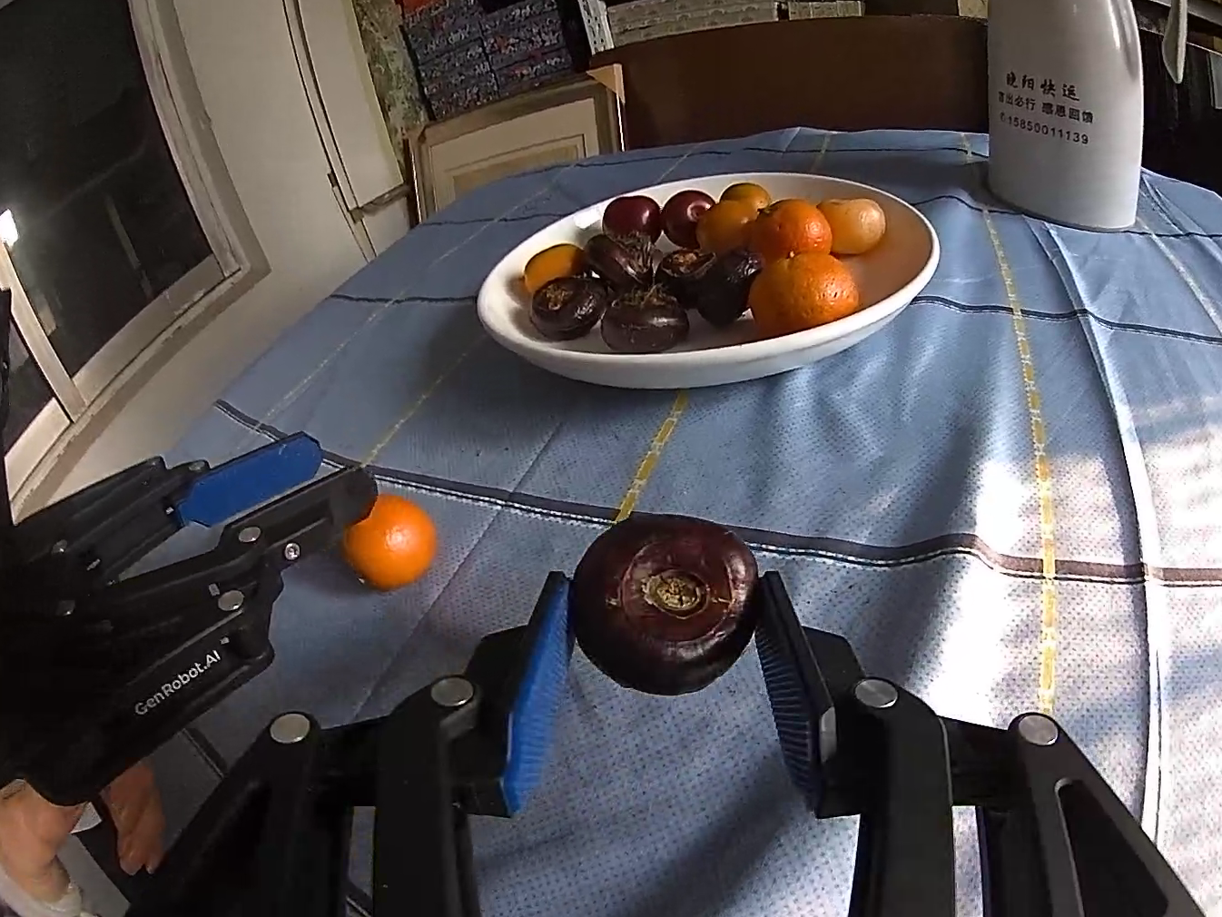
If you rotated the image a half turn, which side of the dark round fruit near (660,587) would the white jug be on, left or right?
left
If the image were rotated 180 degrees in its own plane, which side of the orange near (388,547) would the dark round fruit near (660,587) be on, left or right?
left
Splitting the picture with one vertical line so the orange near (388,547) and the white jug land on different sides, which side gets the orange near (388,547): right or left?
left
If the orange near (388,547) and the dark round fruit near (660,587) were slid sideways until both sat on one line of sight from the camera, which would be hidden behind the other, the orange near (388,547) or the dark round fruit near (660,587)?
the orange
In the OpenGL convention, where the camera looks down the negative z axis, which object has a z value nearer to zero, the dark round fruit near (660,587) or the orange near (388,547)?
the dark round fruit
